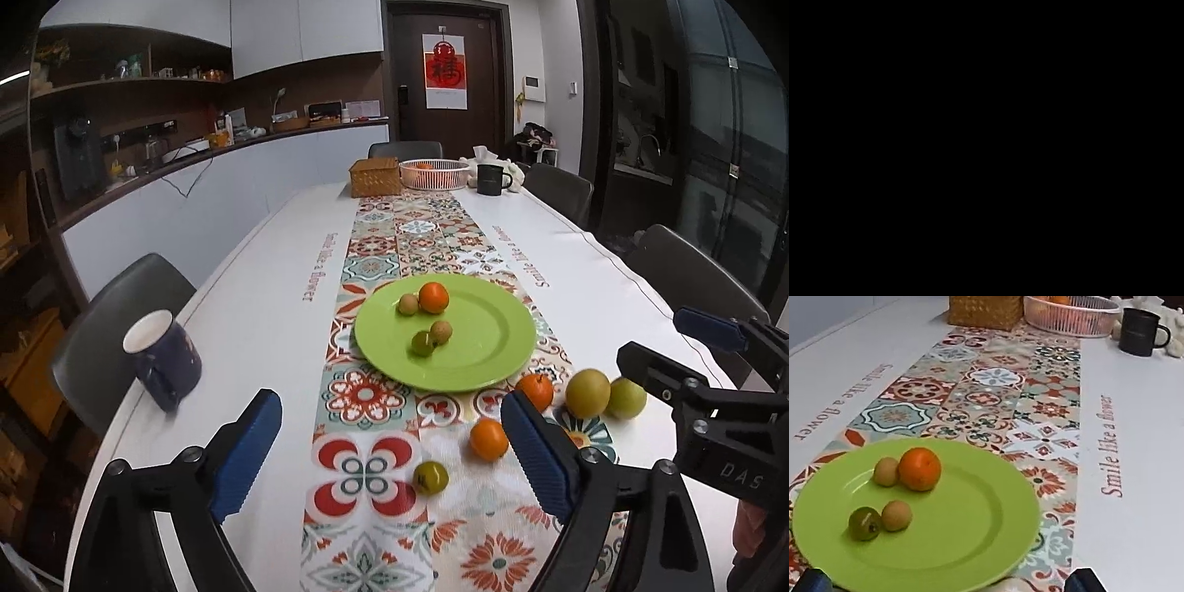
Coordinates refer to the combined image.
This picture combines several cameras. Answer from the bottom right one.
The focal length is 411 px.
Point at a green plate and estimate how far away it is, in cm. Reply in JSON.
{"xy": [1007, 511], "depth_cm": 36.3}
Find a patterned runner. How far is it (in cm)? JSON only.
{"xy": [995, 399], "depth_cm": 59.9}
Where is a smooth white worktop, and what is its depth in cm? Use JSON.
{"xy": [1173, 511], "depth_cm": 38.6}
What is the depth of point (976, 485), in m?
0.406
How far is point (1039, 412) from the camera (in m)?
0.564
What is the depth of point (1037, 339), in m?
0.874
